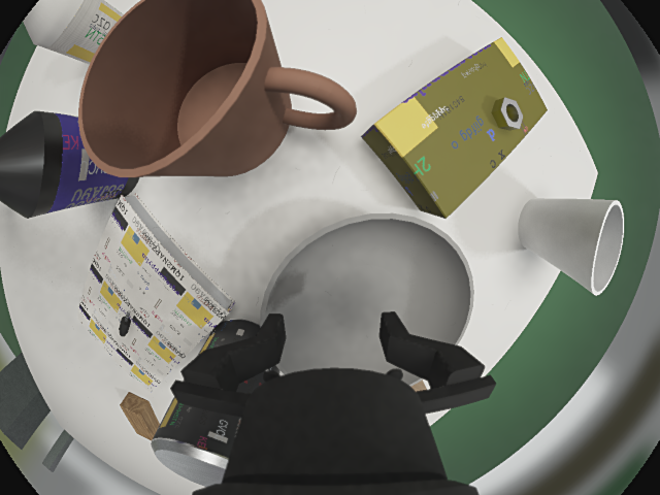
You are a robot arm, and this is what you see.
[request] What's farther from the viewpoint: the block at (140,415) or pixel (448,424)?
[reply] It would be pixel (448,424).
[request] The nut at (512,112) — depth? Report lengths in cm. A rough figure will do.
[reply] I'd say 11 cm.
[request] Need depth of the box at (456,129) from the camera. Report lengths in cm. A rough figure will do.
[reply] About 11 cm from the camera.
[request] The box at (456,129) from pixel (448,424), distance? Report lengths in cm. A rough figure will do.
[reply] My estimate is 187 cm.
